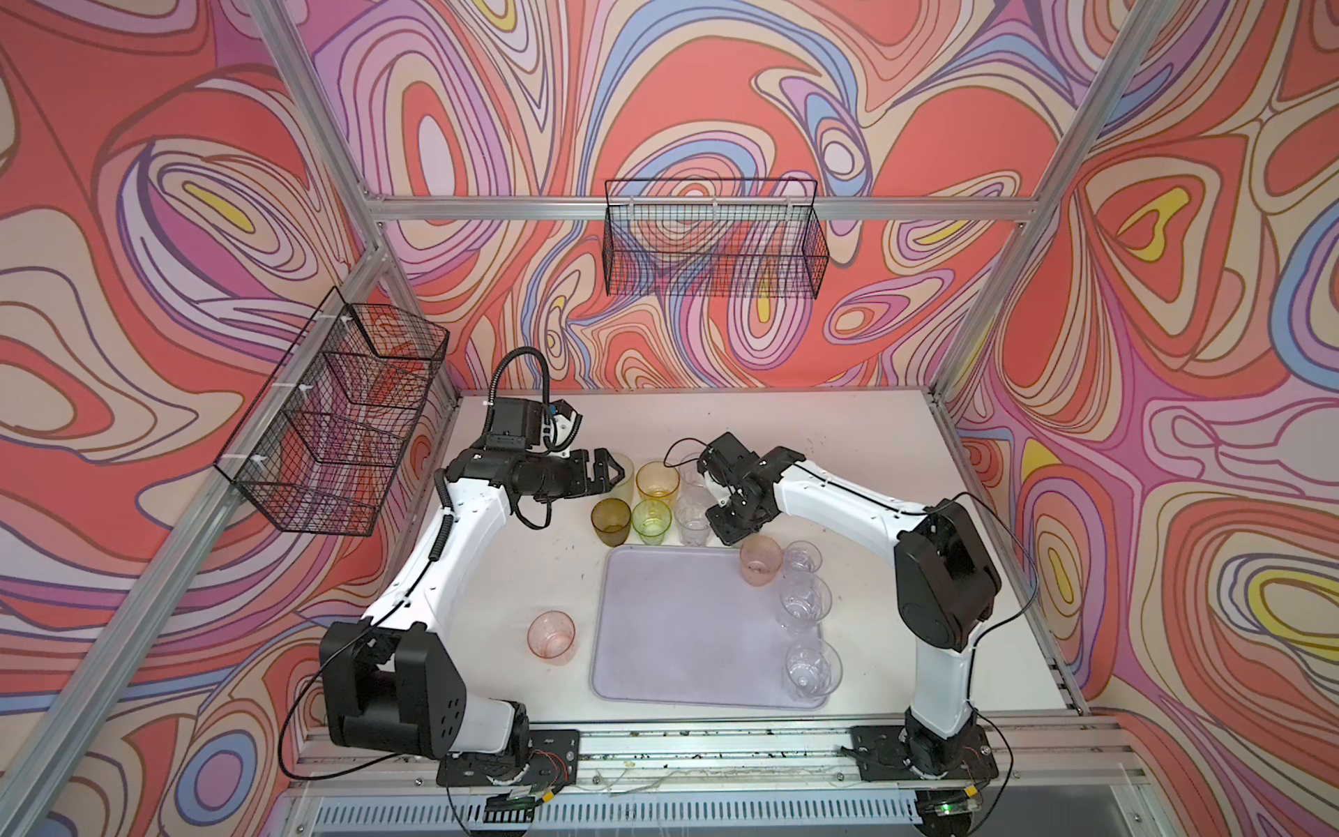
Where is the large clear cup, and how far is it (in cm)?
(812, 671), 82.5 cm
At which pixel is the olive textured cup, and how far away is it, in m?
(611, 517), 0.975 m
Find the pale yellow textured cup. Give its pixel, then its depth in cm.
(624, 489), 94.5 cm
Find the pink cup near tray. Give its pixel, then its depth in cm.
(551, 636), 86.1 cm
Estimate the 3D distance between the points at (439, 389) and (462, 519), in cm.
80.9
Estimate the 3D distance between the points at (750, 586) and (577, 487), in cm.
38.2
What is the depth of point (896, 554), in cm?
50.5
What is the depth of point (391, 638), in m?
0.435
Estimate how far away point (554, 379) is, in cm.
124.0
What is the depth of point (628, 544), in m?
0.975
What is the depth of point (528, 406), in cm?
66.0
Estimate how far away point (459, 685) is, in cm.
46.7
